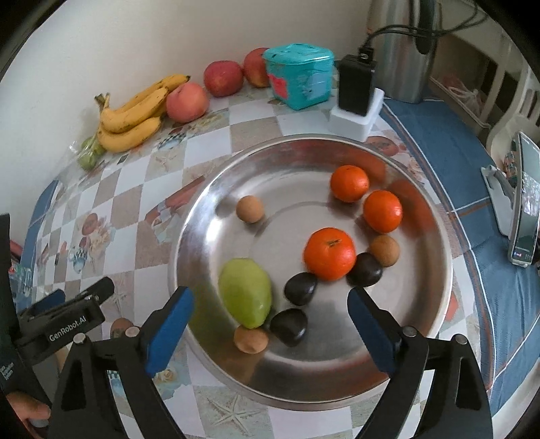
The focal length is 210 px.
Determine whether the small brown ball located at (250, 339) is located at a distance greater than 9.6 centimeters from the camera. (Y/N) Y
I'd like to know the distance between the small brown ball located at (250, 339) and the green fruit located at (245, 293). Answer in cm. 3.6
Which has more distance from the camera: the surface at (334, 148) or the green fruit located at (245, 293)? surface at (334, 148)
